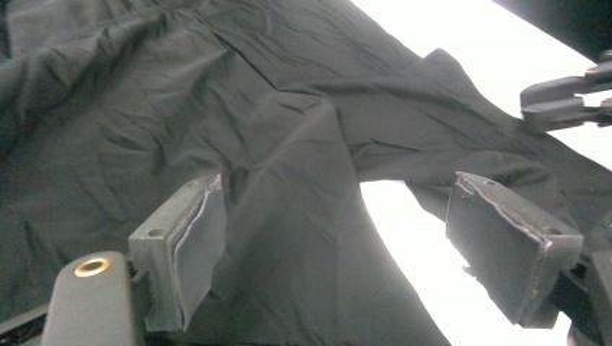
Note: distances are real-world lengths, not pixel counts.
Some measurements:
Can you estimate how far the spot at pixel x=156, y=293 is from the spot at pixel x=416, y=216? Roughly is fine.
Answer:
16 centimeters.
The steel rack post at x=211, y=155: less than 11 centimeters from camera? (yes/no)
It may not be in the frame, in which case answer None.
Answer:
None
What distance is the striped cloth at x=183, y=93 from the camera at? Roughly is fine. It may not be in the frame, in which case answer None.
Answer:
None
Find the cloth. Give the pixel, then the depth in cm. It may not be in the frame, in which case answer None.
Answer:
x=218, y=108, 20 centimeters
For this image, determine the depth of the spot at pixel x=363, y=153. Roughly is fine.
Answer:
21 centimeters.
